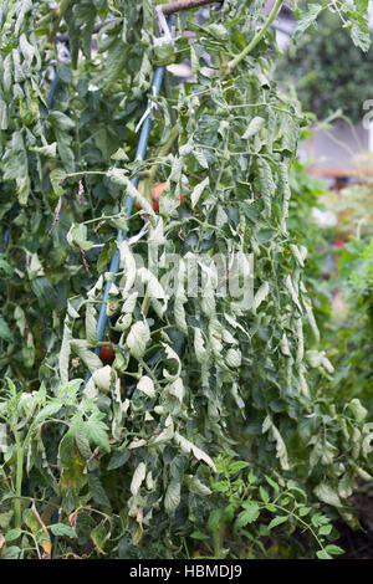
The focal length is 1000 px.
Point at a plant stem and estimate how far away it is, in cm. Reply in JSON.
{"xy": [19, 483], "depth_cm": 180.6}
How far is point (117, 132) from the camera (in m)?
2.348
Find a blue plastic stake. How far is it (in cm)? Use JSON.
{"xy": [129, 199], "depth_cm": 200.9}
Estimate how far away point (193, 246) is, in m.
1.964
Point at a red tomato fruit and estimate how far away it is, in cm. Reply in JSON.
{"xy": [157, 195], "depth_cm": 210.6}
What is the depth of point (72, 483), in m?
1.788
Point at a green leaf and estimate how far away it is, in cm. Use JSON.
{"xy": [97, 431], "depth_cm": 169.9}
